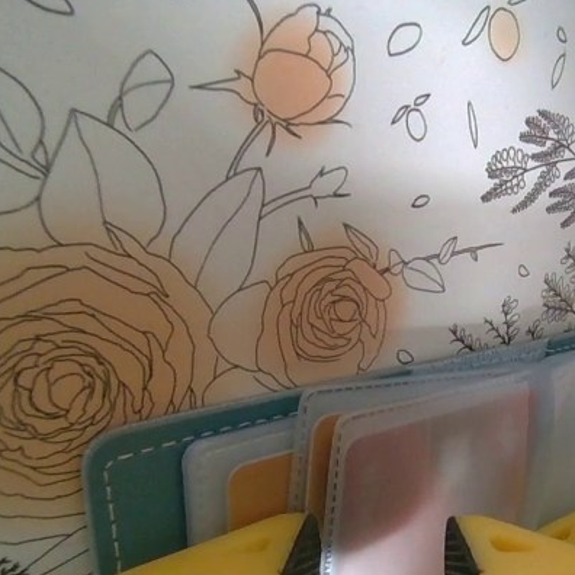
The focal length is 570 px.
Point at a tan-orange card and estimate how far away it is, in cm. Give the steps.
Location: (259, 491)
Edges: (228, 491), (288, 491)
Span in the image = 288 − 228 = 60 px
Real span ≈ 1.0 cm
Distance = focal length × real span / span in the image = 570 × 1.0 / 60 = 9.5 cm
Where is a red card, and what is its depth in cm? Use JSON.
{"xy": [433, 462], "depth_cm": 11.1}
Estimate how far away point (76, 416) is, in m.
0.08
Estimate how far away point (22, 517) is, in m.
0.07
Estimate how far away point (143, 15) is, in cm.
7.0
